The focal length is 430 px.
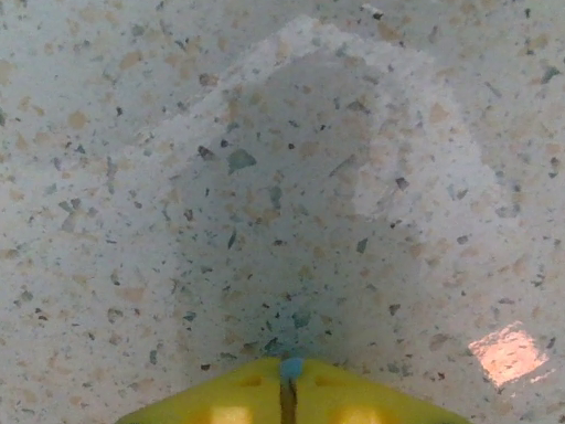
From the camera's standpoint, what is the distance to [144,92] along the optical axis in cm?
8.3

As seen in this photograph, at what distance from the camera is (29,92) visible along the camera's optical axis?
83mm

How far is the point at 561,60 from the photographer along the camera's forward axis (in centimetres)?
8.0

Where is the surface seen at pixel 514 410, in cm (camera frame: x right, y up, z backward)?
(5.1, -4.4, -9.4)

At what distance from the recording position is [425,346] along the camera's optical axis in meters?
0.092

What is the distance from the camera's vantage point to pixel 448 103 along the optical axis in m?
0.082

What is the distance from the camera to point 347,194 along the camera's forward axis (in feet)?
0.281

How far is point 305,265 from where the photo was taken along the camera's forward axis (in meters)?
0.089

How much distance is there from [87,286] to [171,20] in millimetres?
56

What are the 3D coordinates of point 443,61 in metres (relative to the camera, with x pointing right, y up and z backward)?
(0.030, 0.028, -0.080)

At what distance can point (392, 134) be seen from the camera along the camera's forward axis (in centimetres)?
8.3

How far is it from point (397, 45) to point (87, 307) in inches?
3.23

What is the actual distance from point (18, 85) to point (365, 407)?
87 millimetres

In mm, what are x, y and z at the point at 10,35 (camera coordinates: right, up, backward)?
(-52, 33, -81)

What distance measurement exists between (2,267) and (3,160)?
0.075 feet

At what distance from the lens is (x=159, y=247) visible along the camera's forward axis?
8.9 cm

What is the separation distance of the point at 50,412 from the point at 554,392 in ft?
0.371
